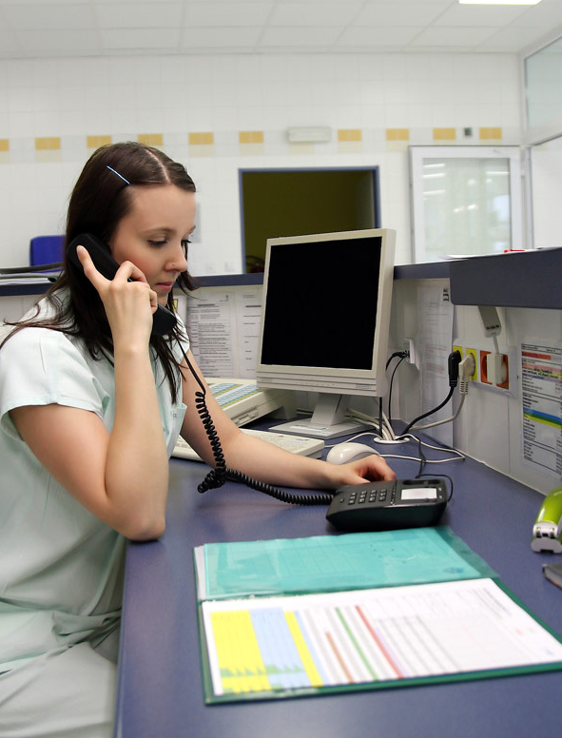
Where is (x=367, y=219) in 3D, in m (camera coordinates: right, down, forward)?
(0.76, -1.31, 6.12)

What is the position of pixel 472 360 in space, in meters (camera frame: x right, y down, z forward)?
(0.38, -0.02, 1.40)

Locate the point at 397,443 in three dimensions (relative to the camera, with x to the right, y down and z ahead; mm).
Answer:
(262, 168, 1573)

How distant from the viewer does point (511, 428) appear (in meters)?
1.27

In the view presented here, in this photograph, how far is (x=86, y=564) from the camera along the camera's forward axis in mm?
1121

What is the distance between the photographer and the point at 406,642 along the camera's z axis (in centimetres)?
67

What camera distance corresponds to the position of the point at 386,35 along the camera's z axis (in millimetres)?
5195

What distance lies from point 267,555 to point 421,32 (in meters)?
5.18

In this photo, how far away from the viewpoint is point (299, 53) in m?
5.49

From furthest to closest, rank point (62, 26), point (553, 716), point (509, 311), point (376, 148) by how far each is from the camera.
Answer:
point (376, 148), point (62, 26), point (509, 311), point (553, 716)

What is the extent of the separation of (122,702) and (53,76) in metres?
5.52

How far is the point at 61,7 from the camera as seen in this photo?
14.3 ft

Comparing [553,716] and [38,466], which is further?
[38,466]

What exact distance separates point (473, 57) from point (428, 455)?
17.1ft

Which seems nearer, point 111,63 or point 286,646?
point 286,646

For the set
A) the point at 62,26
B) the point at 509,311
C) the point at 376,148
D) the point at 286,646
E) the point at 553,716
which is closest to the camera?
the point at 553,716

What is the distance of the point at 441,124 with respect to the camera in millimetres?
5687

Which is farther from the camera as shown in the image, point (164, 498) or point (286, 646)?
point (164, 498)

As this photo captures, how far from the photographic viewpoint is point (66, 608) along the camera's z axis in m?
1.09

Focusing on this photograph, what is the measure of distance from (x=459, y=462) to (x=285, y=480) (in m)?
0.37

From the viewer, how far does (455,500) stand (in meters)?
1.13

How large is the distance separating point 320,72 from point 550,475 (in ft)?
16.6

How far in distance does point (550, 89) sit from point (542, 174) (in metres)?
0.66
